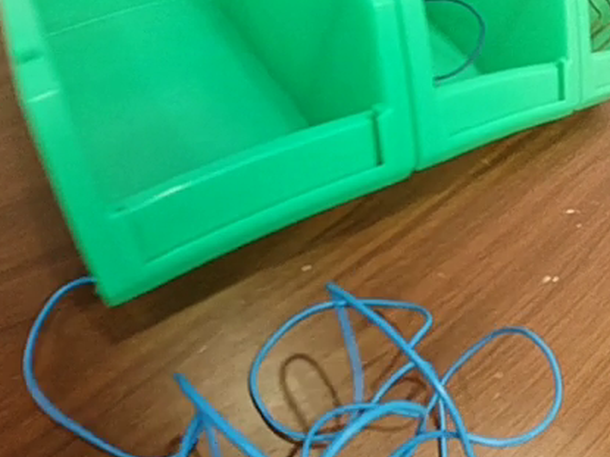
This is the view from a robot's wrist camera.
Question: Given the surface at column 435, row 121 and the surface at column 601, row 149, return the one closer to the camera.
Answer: the surface at column 435, row 121

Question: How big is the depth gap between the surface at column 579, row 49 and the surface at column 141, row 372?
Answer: ~59 mm

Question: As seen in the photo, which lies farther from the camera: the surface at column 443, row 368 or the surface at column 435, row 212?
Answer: the surface at column 435, row 212

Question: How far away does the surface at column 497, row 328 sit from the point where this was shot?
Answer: ~189 mm

